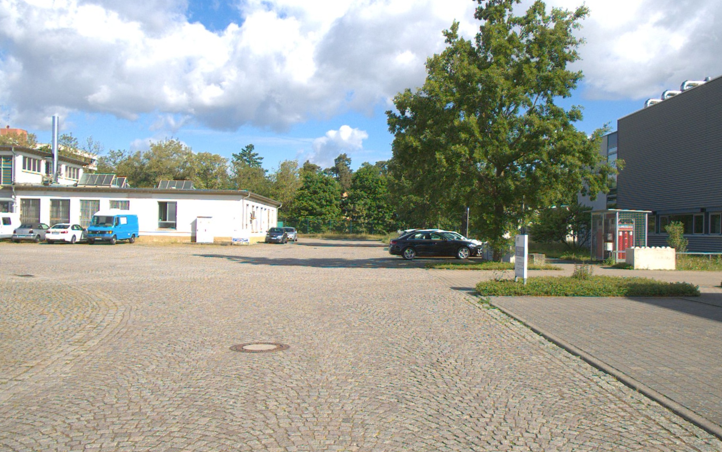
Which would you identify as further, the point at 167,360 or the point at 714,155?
the point at 714,155

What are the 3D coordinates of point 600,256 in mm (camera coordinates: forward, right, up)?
(29588, 10993, -1325)

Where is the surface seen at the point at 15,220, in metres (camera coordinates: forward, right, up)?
(49.90, -26.42, 0.41)

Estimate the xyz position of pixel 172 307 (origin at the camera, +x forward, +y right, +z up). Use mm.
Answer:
(13068, -3781, -1555)

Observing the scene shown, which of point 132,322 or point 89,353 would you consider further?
point 132,322

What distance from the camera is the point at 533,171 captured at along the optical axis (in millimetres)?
24236

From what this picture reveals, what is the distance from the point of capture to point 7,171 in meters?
54.2

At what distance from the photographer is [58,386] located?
6.58 metres

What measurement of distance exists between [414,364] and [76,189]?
51690 millimetres

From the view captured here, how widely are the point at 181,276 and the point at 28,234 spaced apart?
3167cm

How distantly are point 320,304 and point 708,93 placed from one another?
90.5 feet

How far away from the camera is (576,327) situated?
10.3 metres

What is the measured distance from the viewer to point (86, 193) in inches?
2113

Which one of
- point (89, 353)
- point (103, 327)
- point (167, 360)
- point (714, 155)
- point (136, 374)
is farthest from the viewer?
point (714, 155)

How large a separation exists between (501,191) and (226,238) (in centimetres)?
3225

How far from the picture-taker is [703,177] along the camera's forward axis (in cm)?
3284

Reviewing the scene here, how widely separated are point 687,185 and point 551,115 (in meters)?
14.0

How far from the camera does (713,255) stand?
26.8m

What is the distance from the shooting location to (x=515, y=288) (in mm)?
15319

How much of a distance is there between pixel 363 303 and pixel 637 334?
574 centimetres

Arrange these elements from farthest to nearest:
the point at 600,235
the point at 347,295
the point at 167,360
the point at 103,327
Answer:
the point at 600,235
the point at 347,295
the point at 103,327
the point at 167,360

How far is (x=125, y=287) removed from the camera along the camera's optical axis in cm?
1747
